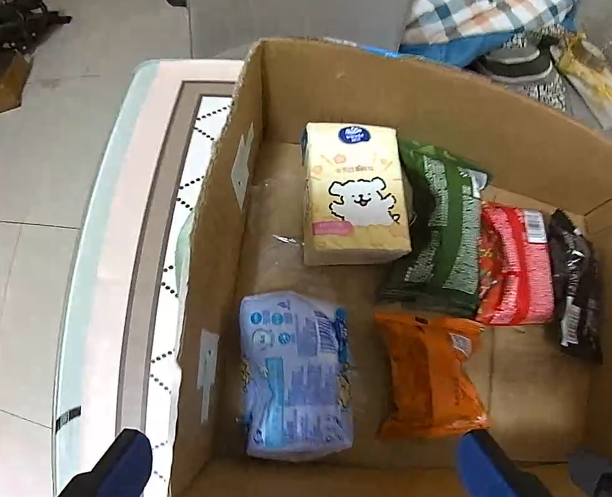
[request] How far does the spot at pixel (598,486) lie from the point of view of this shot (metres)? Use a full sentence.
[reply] In this image, the depth of the spot at pixel (598,486) is roughly 0.090 metres.
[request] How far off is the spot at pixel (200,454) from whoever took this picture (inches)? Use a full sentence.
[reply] The estimated depth of the spot at pixel (200,454) from the camera is 6.9 inches.
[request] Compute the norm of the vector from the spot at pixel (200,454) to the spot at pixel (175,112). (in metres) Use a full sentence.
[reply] The Euclidean distance from the spot at pixel (200,454) to the spot at pixel (175,112) measures 0.268 metres.
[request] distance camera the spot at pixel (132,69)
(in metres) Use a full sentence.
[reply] Looking through the camera, the spot at pixel (132,69) is about 1.163 metres away.
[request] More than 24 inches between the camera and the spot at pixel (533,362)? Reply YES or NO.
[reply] NO
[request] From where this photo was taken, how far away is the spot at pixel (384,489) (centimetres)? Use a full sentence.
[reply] The estimated depth of the spot at pixel (384,489) from the camera is 17.8 centimetres.
